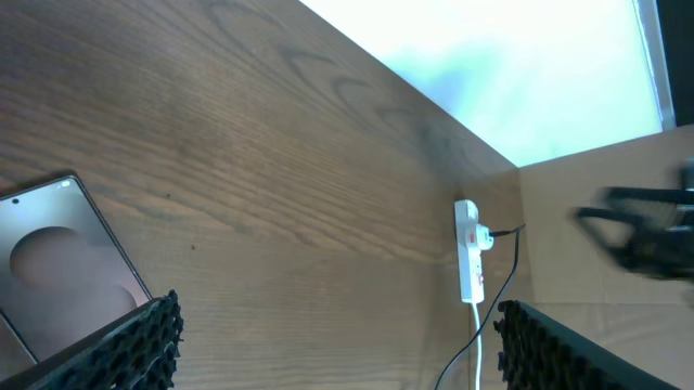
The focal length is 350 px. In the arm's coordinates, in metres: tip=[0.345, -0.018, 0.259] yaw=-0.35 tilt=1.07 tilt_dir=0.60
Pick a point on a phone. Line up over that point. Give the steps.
Phone: pixel (73, 287)
Where the gripper would land: (97, 314)
Error right in the picture ≈ -0.020 m
Error up in the picture ≈ 0.018 m
Picture right, in the arm's axes = (cos(yaw), sin(yaw)) = (cos(-0.35), sin(-0.35)) = (0.939, -0.343)
Picture up, in the arm's axes = (-sin(yaw), cos(yaw)) = (0.343, 0.939)
Move = error right × picture right + error up × picture up = -0.020 × (0.939, -0.343) + 0.018 × (0.343, 0.939) = (-0.013, 0.024) m
New position = tip + move = (0.345, -0.018) + (-0.013, 0.024) = (0.332, 0.006) m
Distance to move = √((-0.013)² + 0.024²) = 0.027 m
Lined up before moving (within 0.02 m)? 0.027 ≥ 0.02, so no
